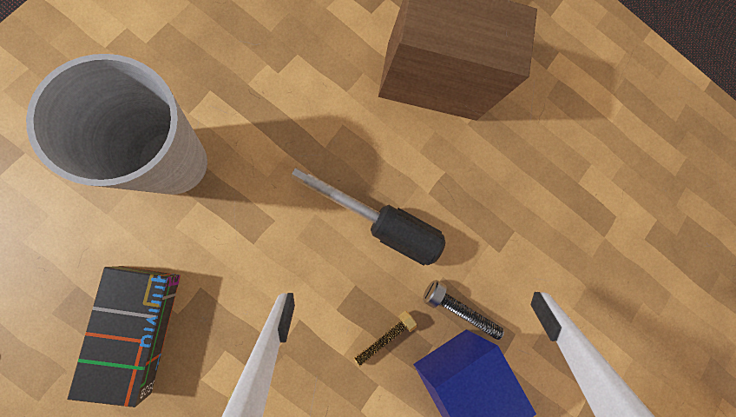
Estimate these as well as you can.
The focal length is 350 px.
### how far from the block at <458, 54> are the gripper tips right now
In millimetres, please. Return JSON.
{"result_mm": 157}

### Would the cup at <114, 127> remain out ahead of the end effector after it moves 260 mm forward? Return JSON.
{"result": false}

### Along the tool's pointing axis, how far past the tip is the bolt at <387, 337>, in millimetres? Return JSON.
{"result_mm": 84}

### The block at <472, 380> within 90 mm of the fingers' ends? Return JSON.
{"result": false}

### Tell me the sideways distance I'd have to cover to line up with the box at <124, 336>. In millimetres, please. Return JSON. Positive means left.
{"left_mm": 161}

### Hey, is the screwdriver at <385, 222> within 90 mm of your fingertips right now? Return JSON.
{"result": false}

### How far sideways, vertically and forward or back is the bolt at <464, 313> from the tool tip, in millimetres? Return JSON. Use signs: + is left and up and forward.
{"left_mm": -55, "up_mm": -104, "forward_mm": 96}

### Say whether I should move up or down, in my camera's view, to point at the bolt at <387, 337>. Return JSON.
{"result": "down"}

